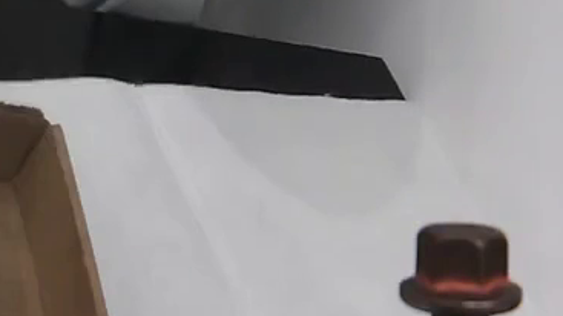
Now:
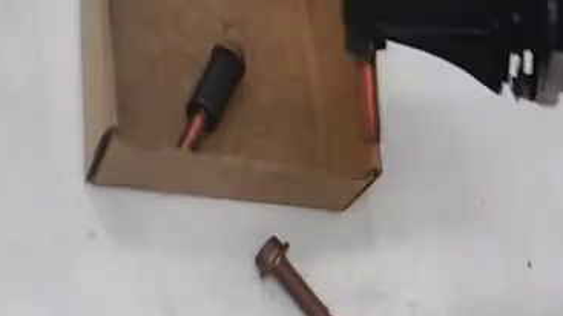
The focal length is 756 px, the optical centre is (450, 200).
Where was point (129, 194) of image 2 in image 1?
out of view
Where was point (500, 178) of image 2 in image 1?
out of view
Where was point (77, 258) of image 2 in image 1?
out of view
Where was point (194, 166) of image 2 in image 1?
out of view
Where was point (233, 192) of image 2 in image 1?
out of view
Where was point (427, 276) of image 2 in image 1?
out of view
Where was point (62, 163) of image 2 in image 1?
out of view
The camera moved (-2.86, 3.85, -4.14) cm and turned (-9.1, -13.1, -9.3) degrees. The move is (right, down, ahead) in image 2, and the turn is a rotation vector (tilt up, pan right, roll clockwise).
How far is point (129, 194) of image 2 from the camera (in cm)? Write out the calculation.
Match in image 1: out of view, so can't triangulate
Estimated depth ~ 31.4 cm
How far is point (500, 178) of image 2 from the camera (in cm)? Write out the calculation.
Match in image 1: out of view, so can't triangulate
Estimated depth ~ 45.9 cm
